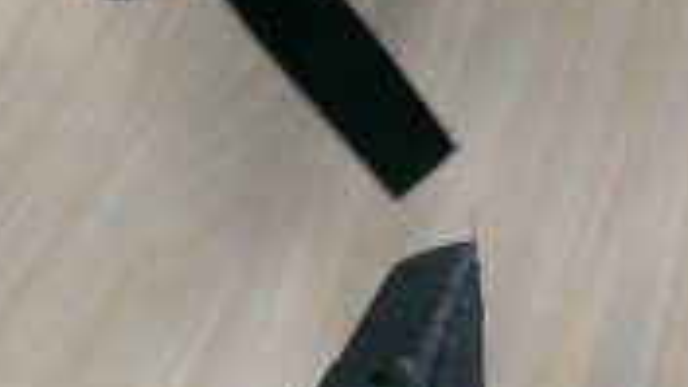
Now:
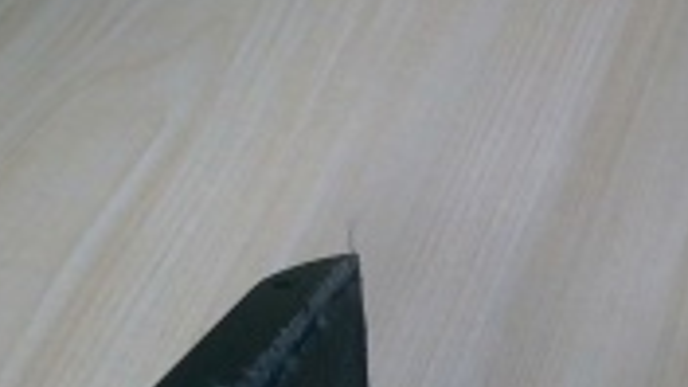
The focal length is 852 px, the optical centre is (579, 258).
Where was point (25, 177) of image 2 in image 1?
[102, 351]
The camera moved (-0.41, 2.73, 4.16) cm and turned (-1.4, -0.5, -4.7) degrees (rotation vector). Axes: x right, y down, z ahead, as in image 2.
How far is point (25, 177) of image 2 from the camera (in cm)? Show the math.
In image 1: (102, 351)
Lens distortion: small
With the camera's turn undone = (102, 351) rotated by (1.4, 0.5, 4.7) degrees = (107, 291)
Disparity in y = 291 - 177 = 114 px
Pixels from centre = 291 - 258 = 33 px
Depth = (focal length * move down - pixels from centre * move ahead) / disparity = (852 * 2.73 - 33 * 4.16) / 114 = (2325.96 - 137.28) / 114 = 2188.68 / 114 = 19.2 cm
